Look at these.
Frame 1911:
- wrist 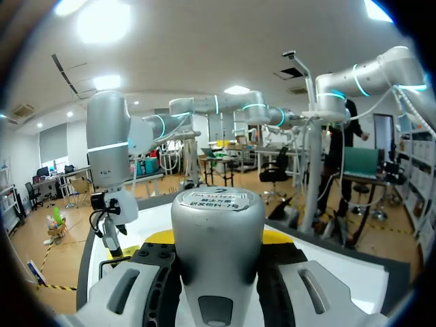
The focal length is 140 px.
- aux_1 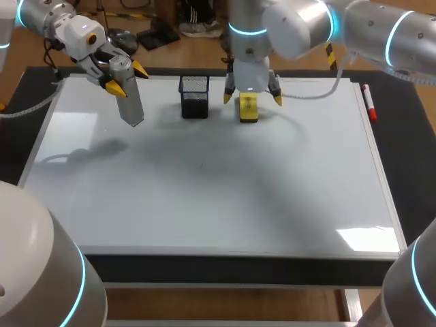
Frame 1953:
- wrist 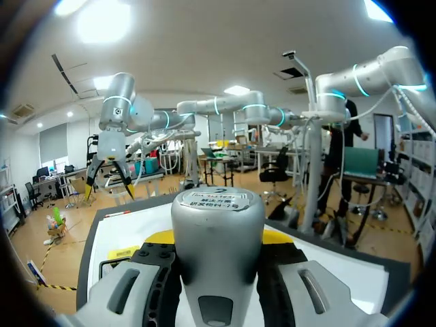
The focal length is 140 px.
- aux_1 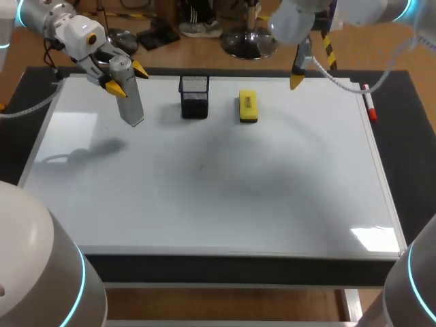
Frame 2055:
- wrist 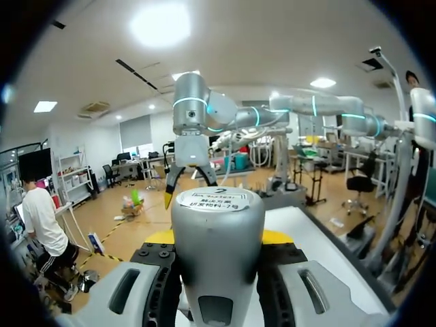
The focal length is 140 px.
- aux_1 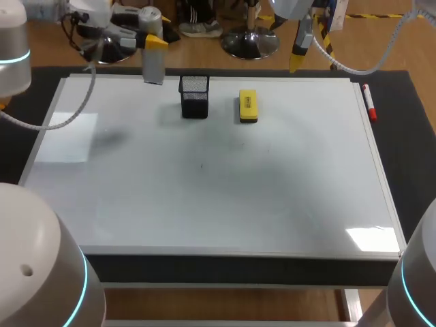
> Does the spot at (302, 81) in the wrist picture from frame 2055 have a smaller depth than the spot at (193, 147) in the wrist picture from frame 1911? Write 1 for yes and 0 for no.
0
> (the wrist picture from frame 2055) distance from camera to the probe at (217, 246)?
6 cm
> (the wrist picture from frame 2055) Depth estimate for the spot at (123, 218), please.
209 cm
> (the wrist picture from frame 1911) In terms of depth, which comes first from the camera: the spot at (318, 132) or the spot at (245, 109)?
the spot at (245, 109)
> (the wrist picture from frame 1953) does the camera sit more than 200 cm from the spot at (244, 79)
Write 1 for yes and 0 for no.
1
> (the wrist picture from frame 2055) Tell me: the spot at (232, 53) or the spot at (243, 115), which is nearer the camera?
the spot at (243, 115)
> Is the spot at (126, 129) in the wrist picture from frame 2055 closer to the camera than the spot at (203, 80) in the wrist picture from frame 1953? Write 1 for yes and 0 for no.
0
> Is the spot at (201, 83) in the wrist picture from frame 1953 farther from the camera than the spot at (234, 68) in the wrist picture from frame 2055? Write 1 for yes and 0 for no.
1
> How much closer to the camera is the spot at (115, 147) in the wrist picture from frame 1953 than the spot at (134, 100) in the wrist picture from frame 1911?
302 cm
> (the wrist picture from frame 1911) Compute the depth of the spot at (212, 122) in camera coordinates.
502 cm
